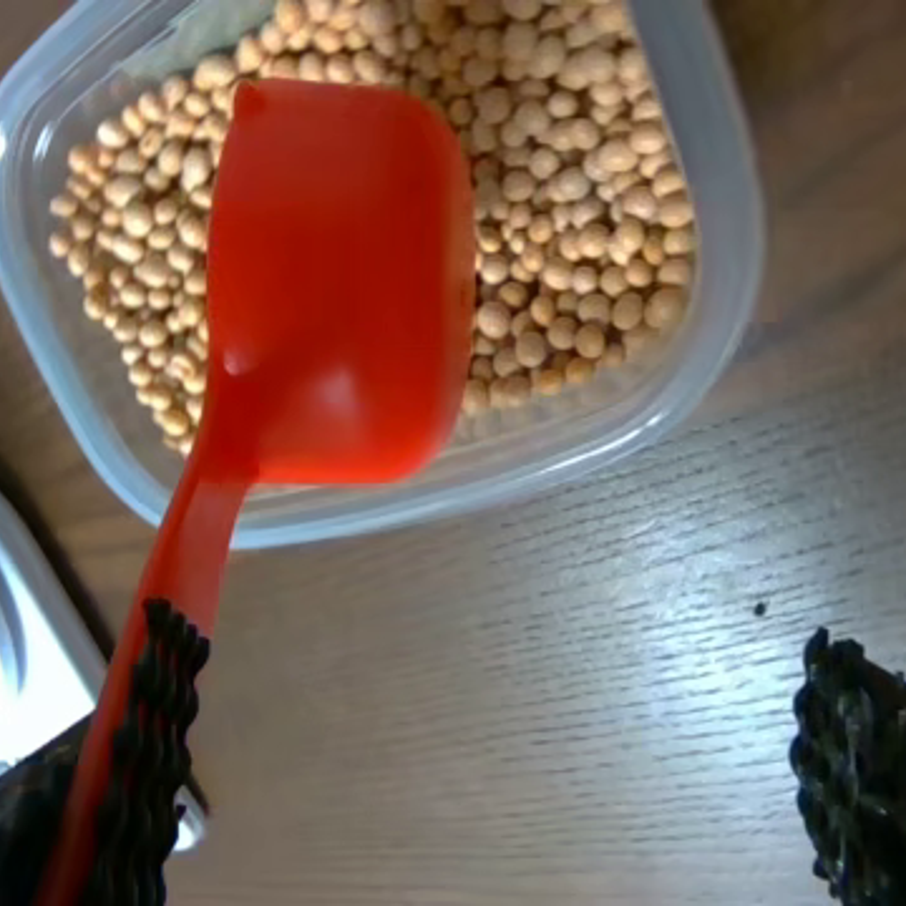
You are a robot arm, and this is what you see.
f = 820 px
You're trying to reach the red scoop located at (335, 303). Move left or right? Left
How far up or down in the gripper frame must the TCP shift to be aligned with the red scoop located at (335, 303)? Up: 39 millimeters
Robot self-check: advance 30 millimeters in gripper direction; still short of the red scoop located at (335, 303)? Yes
